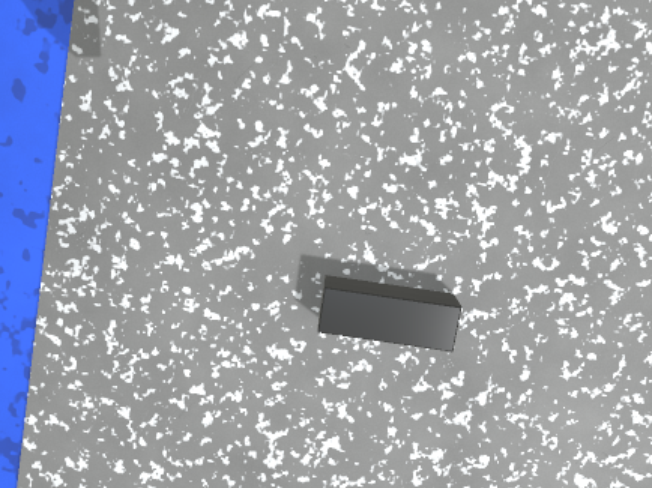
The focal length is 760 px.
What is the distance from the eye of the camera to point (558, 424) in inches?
15.11

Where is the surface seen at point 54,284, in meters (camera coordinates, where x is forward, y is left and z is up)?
(0.374, 0.135, -0.020)

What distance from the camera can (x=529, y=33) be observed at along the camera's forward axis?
1.147ft

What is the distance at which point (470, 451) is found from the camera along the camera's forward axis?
38.7 centimetres

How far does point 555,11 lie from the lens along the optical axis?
34.8 cm

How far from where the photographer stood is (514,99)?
0.35 m

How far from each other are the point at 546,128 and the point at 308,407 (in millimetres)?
178

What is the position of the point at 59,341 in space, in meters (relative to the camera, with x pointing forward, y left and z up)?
(0.379, 0.135, -0.050)

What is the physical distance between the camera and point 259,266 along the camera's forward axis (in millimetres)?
371

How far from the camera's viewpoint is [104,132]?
0.36 m

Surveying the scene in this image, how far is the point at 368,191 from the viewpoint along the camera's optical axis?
0.36 metres
